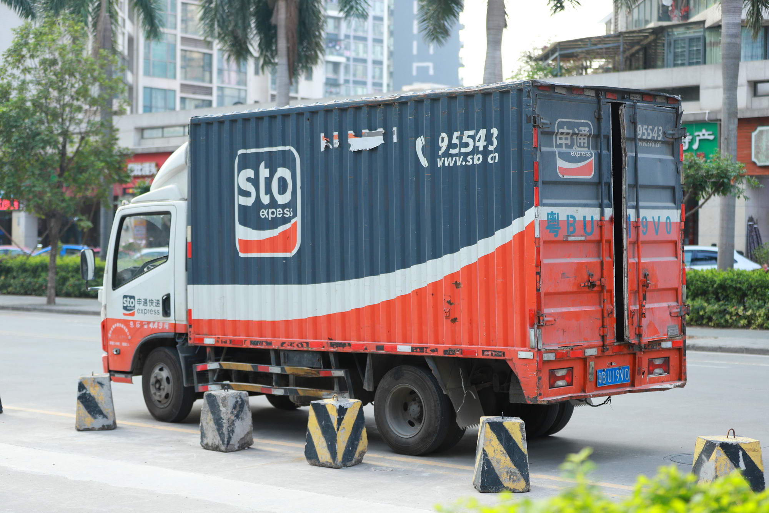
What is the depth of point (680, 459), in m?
8.070
